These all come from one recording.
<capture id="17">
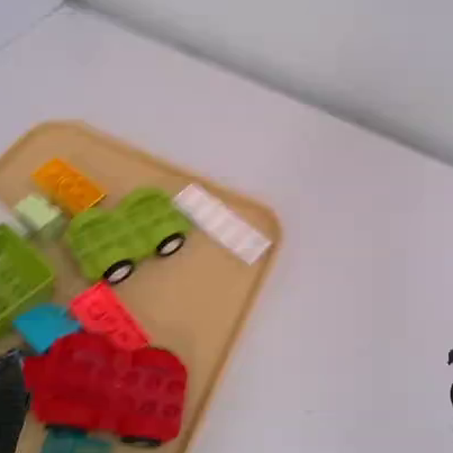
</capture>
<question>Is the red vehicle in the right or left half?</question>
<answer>Left</answer>
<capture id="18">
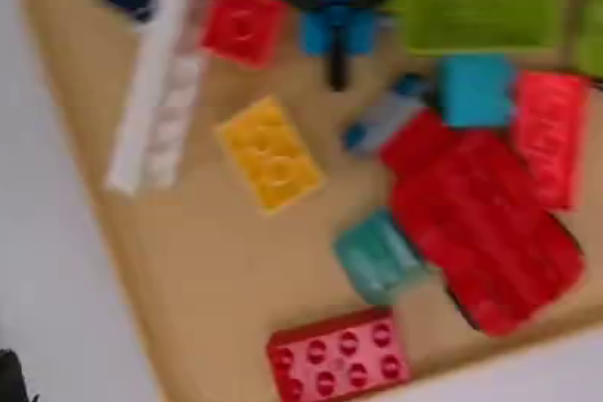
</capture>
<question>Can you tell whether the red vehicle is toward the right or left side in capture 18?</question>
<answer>Right</answer>
